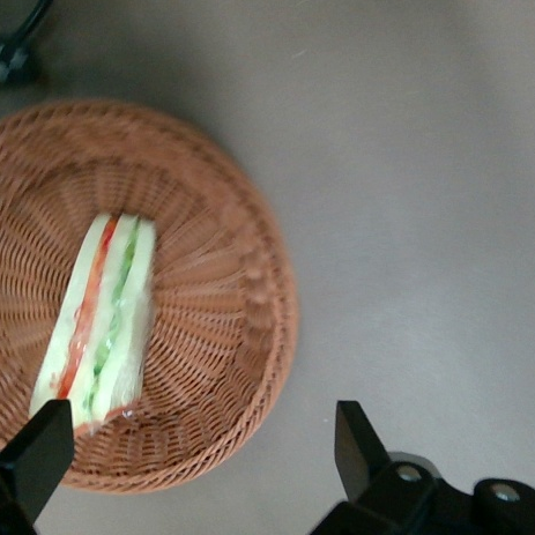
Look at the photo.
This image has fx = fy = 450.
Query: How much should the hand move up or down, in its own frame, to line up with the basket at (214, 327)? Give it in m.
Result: down: 0.031 metres
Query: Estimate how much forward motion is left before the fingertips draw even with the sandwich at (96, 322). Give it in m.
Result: ~0.129 metres
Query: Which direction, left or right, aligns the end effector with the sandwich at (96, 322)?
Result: left
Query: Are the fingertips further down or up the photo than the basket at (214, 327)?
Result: down
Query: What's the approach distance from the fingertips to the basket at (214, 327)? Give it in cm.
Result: ~19.5 centimetres
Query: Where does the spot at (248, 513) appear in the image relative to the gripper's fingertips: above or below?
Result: below
